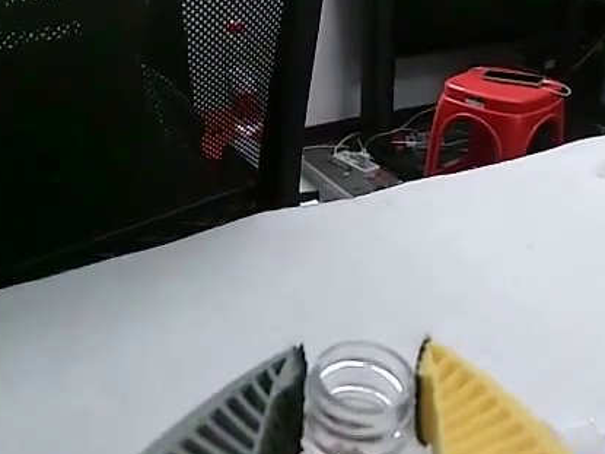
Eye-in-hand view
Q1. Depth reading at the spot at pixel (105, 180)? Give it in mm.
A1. 458mm

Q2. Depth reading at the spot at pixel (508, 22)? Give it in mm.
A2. 2132mm

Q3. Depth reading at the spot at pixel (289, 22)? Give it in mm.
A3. 463mm

